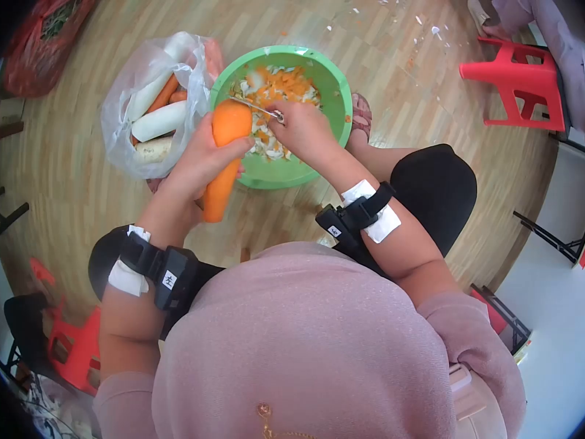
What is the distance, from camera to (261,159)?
1.965ft

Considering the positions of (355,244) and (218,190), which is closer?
(218,190)

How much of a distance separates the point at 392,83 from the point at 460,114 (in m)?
0.405

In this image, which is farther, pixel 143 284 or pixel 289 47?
pixel 289 47

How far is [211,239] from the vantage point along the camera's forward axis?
2.275ft

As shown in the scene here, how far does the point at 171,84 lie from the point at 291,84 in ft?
1.057

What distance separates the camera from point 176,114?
1.466 ft

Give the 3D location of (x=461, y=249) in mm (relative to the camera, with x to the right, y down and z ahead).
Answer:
(993, 182, 1051)

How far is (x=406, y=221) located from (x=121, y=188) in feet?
2.473

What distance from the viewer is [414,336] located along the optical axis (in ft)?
0.431

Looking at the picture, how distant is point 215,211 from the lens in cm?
29.0

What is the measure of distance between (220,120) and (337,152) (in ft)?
0.492

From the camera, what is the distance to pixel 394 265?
27.0 cm

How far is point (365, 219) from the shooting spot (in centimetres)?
26.9

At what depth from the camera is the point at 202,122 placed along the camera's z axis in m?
0.253

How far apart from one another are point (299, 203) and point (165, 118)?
46.8cm

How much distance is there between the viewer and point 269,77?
1.626 feet

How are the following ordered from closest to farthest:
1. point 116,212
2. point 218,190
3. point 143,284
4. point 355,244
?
1. point 143,284
2. point 218,190
3. point 355,244
4. point 116,212

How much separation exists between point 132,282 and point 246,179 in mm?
374

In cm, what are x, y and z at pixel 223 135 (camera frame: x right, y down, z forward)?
(-8.4, -10.0, 24.8)

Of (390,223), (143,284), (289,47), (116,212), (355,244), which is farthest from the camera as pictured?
(116,212)

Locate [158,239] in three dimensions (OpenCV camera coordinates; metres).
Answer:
(-0.144, 0.021, 0.211)

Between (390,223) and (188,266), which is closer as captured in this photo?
(188,266)
